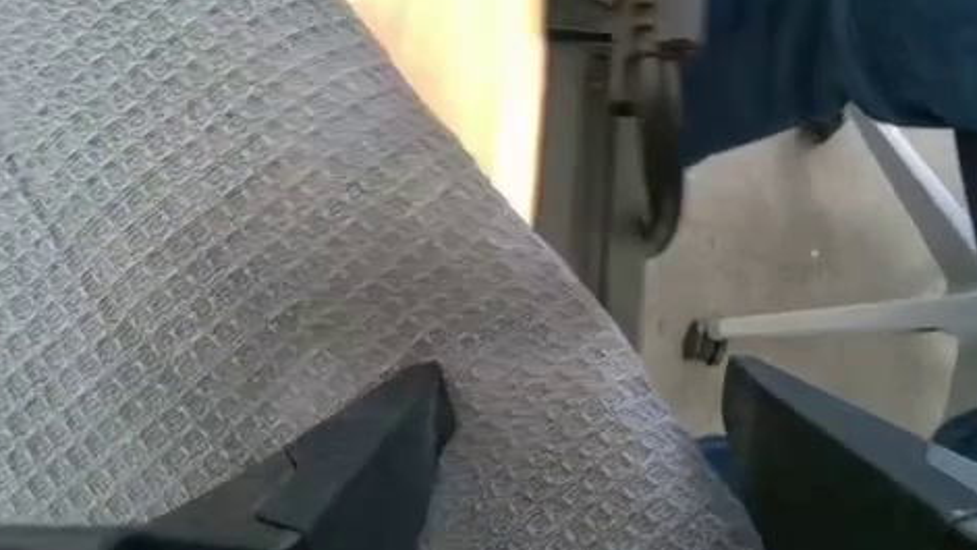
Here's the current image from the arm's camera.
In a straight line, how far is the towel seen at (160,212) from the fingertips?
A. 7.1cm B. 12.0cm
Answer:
A
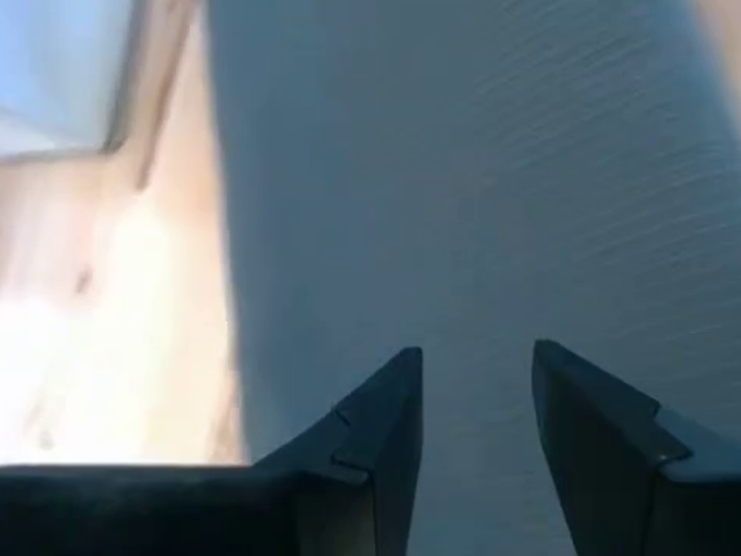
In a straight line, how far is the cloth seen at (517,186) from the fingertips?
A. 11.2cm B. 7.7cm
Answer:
B
